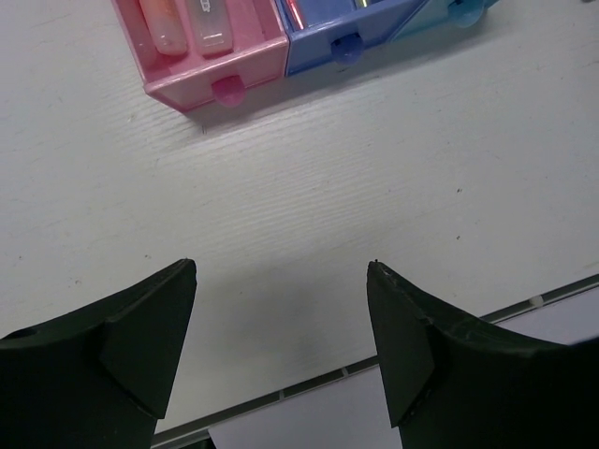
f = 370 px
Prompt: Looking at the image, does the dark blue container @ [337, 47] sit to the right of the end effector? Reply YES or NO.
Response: YES

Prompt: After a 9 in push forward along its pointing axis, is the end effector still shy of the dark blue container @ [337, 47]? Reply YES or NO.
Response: NO

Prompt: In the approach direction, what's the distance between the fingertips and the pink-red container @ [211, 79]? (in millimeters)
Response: 106 mm.

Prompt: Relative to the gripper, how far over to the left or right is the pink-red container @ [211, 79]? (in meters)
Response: It comes to 0.040 m to the left.

